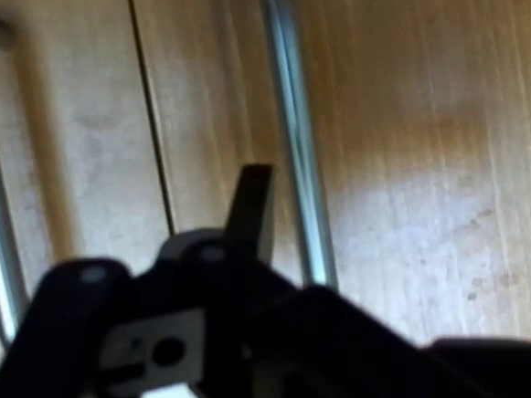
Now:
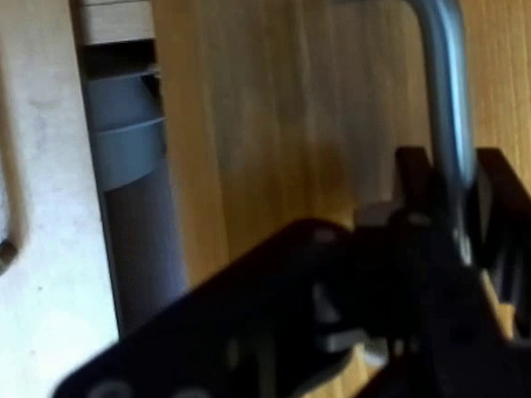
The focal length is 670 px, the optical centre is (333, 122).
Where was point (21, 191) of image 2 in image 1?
[70, 239]
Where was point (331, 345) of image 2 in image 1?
on the gripper
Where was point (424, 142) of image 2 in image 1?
moved
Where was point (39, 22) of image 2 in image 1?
[87, 9]
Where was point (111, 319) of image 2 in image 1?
out of view
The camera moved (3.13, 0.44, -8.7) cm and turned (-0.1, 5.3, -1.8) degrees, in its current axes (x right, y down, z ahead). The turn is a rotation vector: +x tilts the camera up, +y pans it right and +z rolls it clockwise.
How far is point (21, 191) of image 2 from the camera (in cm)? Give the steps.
In image 1: (70, 239)
Lens distortion: small
Without the rotation = (70, 239) rotated by (0.1, -5.3, 1.8) degrees = (-8, 233)
Shift in y = 233 - 191 = 42 px
Pixels from centre = 233 - 122 = 111 px
Depth = (focal length × move down - pixels from centre × move ahead) / shift = (670 × 0.44 - 111 × (-8.7)) / 42 = (294.8 - (-965.7)) / 42 = 1260.5 / 42 = 30.0 cm
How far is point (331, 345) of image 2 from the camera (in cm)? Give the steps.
In image 1: it moves with the camera, so can't triangulate
Depth by eye ≈ 12.2 cm
